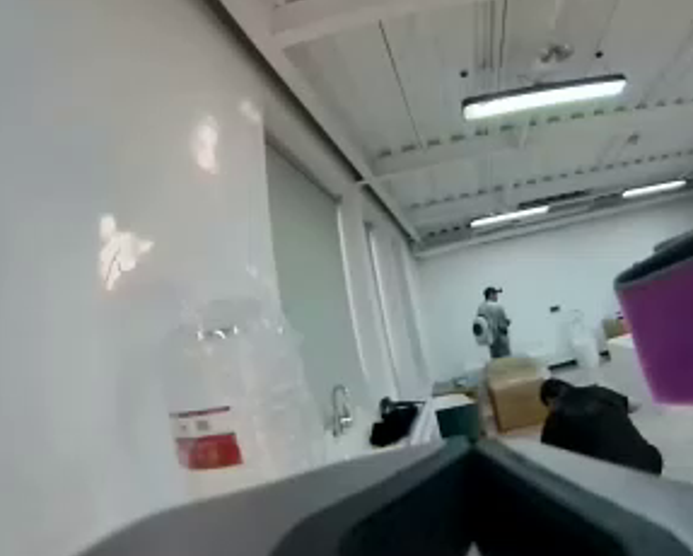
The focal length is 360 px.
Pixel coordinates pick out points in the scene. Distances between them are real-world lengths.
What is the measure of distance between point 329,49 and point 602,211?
3.72 metres

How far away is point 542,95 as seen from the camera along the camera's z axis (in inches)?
74.34

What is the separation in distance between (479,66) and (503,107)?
0.36 meters

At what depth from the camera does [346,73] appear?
2.15m

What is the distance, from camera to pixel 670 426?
187.1 centimetres

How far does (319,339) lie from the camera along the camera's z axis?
7.742 ft

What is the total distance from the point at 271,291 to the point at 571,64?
246.7 cm

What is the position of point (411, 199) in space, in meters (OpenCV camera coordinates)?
(0.724, -0.913, 4.137)

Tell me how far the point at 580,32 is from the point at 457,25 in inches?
33.59

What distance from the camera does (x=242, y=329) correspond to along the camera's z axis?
0.62 metres

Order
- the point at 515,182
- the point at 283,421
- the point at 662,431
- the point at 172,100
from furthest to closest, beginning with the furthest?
1. the point at 515,182
2. the point at 662,431
3. the point at 172,100
4. the point at 283,421

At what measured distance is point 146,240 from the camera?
1045 mm

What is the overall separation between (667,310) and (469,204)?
13.599ft

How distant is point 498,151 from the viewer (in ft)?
9.70

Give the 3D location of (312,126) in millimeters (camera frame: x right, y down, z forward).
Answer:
(-273, -1043, 2521)

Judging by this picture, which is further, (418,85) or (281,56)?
(418,85)

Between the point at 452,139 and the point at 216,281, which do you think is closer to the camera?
the point at 216,281

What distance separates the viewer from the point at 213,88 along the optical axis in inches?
58.00

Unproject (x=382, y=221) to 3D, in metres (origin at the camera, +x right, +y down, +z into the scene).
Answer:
(0.383, -0.627, 4.033)

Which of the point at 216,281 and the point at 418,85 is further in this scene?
the point at 418,85

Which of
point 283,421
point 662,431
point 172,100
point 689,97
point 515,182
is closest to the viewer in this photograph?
point 283,421

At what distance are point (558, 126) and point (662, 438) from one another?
2822 millimetres

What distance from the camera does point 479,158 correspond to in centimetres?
311.2
